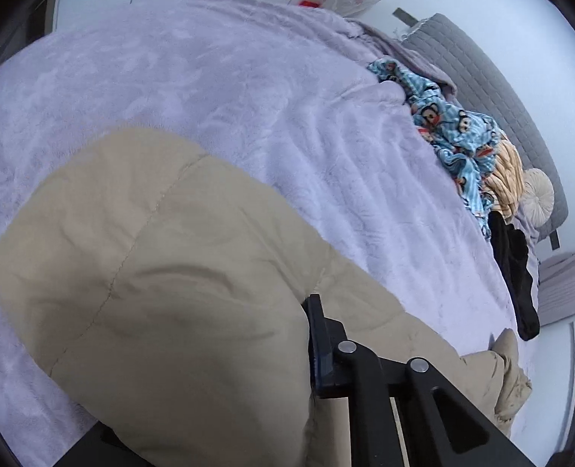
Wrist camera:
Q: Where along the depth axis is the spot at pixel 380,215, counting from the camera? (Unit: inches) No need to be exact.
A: about 8 inches
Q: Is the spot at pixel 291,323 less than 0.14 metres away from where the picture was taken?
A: yep
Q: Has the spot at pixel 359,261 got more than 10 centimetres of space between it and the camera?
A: yep
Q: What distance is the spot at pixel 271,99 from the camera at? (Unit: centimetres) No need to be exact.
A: about 18 centimetres
